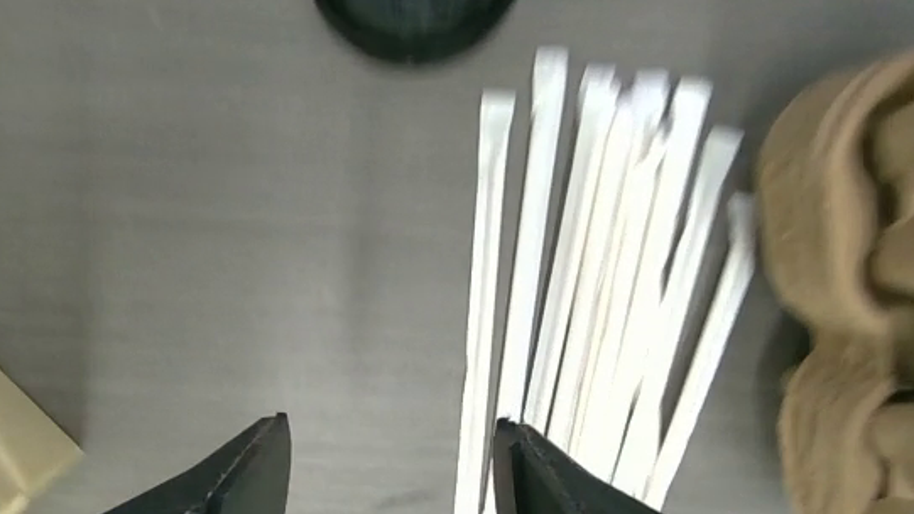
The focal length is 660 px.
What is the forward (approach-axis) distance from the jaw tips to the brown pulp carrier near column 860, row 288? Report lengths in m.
0.092 meters more.
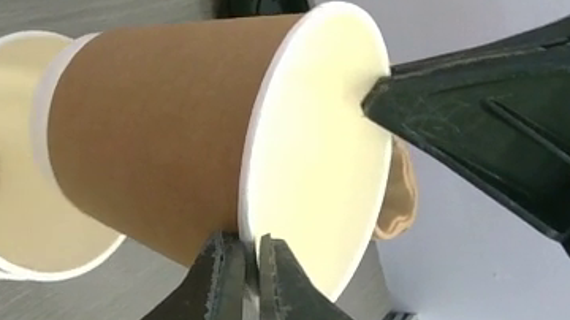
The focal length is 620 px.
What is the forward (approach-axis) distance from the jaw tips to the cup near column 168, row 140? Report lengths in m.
0.022 meters more.
